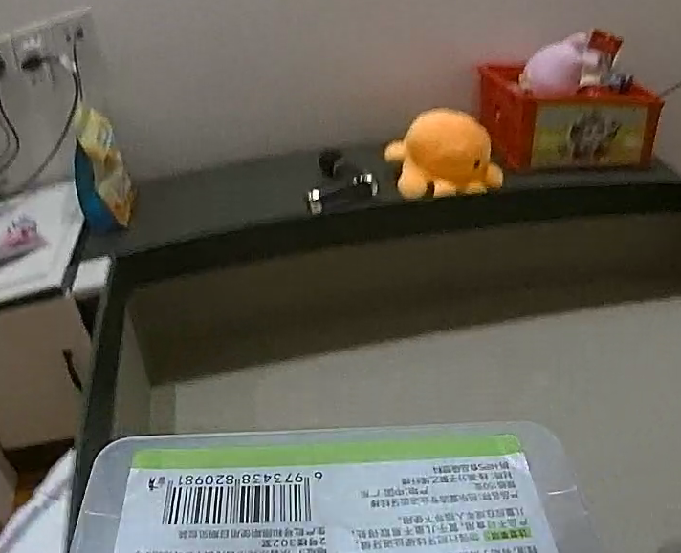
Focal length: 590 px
* **depth gap the spot at pixel (300, 140) vs the spot at pixel (598, 501):** 101.7 cm
* **depth of the spot at pixel (255, 540):** 8.3 cm
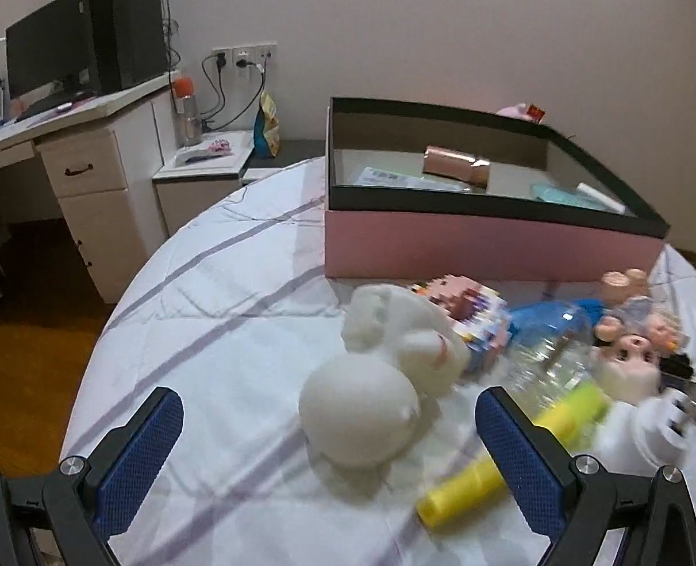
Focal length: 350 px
* **depth gap the spot at pixel (29, 248) vs the spot at pixel (364, 250):** 115.6 cm
* **depth of the spot at pixel (354, 92):** 116.3 cm
